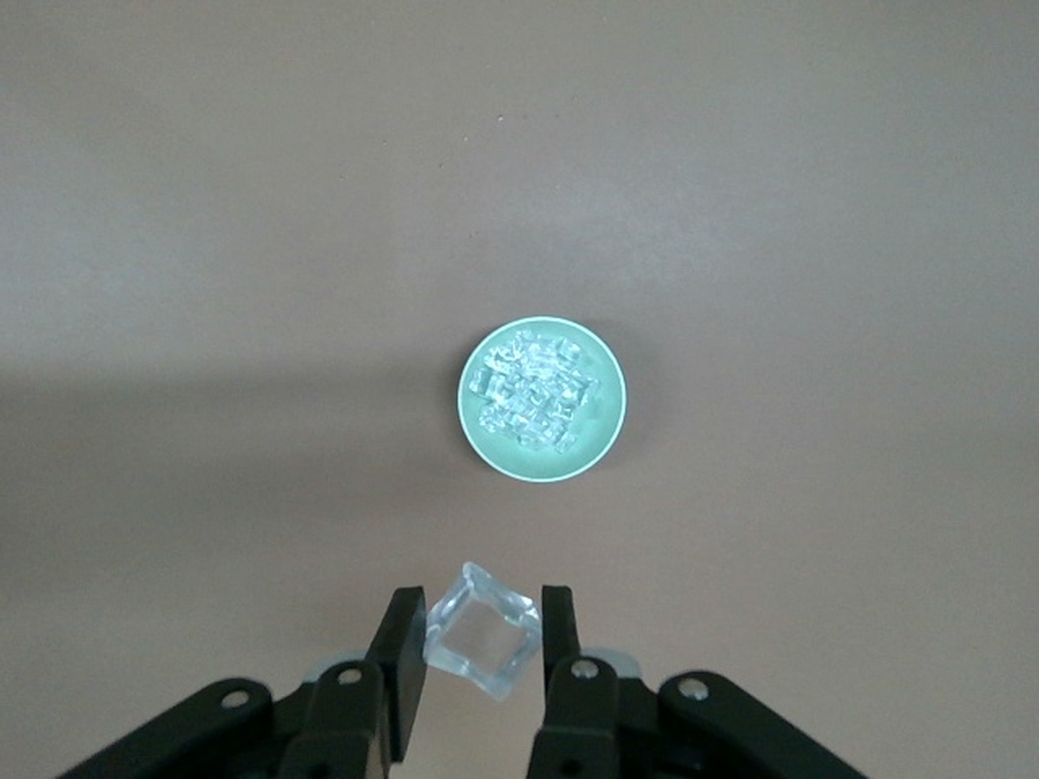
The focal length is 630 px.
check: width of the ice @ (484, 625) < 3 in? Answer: yep
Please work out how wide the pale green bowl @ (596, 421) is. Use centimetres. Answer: Just about 13.6 cm.
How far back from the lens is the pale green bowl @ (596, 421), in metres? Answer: I'd estimate 0.537 m.
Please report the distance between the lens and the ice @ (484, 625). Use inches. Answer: About 6.7 in from the camera.
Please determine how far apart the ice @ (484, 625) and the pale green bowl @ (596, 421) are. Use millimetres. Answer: About 376 mm apart.
